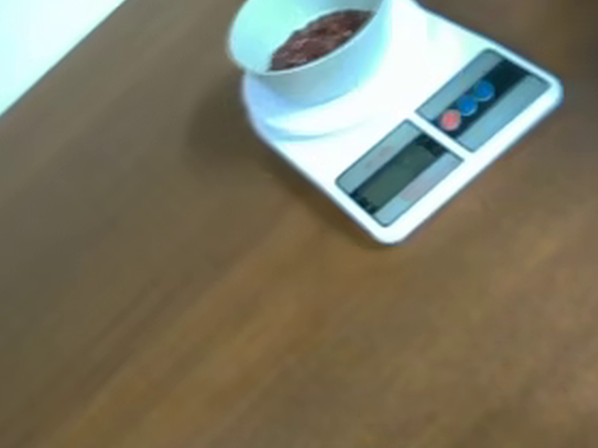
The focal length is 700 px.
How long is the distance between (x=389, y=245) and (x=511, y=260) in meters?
0.08

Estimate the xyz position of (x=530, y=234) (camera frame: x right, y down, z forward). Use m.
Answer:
(0.136, 0.007, 0.432)

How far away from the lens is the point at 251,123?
59.3cm

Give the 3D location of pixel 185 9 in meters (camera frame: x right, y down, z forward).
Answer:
(-0.122, -0.227, 0.742)

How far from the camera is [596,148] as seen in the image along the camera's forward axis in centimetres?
44.8

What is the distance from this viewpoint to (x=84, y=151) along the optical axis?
2.200 feet

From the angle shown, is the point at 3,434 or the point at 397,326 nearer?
the point at 397,326

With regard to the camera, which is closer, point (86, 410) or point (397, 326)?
point (397, 326)

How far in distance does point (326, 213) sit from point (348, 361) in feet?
0.39

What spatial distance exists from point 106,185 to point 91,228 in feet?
0.15

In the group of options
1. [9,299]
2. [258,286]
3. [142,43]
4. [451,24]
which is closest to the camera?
[258,286]

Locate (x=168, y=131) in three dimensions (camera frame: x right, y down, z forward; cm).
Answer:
(-12.1, -8.4, 63.3)

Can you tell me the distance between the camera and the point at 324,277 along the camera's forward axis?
47.2 cm

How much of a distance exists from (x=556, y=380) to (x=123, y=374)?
28.7cm

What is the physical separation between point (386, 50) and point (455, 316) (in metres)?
0.20

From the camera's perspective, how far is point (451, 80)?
0.50 metres

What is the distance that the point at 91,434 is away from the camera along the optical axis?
1.550 feet

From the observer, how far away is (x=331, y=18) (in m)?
0.55

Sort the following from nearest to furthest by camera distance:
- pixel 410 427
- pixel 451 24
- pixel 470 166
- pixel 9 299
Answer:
pixel 410 427 < pixel 470 166 < pixel 451 24 < pixel 9 299

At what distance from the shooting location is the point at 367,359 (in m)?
0.42

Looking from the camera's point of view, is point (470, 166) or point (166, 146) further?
point (166, 146)

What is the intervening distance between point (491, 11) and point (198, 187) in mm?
264

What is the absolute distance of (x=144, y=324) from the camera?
1.676 feet
